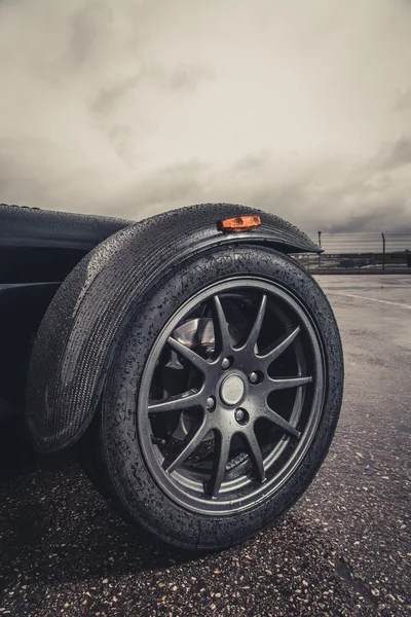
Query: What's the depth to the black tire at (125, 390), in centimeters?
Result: Approx. 88.3 cm
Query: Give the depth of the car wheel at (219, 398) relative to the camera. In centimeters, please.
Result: Approx. 98.9 cm
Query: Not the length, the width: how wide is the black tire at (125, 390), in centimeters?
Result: Approx. 52.9 cm
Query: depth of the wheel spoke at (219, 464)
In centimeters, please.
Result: Approx. 98.2 cm
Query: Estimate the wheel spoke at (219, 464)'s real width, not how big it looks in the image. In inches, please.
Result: Approx. 0.9 in
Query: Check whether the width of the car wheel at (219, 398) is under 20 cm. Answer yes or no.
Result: No
